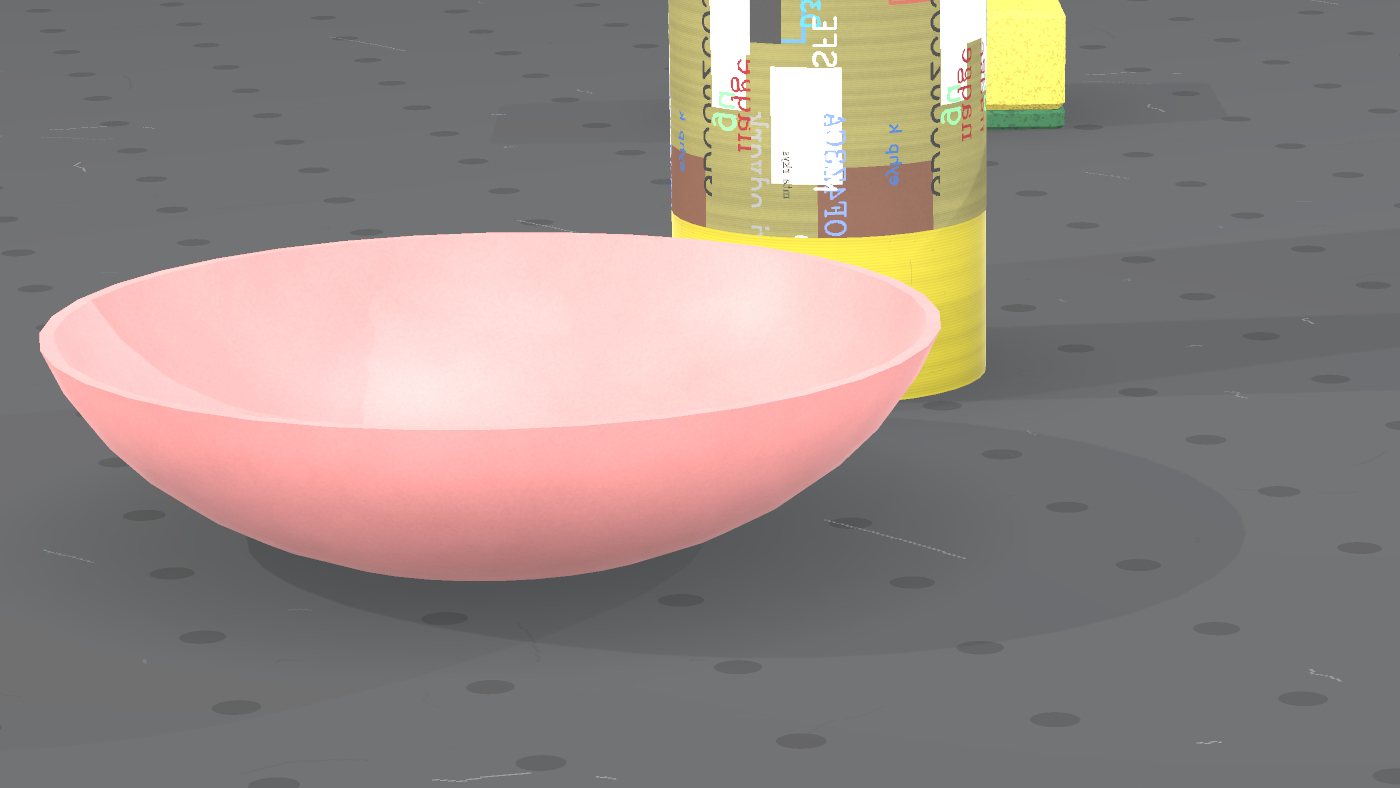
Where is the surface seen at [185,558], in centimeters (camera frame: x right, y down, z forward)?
(-10.8, 3.4, 99.2)

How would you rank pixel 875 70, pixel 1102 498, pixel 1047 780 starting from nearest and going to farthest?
pixel 1047 780
pixel 1102 498
pixel 875 70

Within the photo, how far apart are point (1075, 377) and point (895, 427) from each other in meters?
0.066

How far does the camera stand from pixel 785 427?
0.937m

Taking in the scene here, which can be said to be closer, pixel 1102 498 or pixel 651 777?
pixel 651 777

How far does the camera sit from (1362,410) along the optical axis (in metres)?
1.106

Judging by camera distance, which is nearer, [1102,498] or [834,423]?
[834,423]

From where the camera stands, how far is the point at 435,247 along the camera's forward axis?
42.92 inches

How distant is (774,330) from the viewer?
106.2cm

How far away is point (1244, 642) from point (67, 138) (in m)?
0.640

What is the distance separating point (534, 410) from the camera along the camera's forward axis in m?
1.071

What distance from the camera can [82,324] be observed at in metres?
1.020

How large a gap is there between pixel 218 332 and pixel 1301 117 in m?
0.519

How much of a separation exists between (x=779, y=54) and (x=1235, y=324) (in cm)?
16.3

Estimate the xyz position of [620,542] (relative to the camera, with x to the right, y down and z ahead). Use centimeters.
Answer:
(-1.6, 3.0, 94.8)

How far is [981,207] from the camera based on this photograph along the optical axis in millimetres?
1134

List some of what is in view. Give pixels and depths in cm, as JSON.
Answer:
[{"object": "bowl", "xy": [491, 367], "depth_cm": 108.0}]

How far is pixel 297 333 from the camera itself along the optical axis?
1072mm
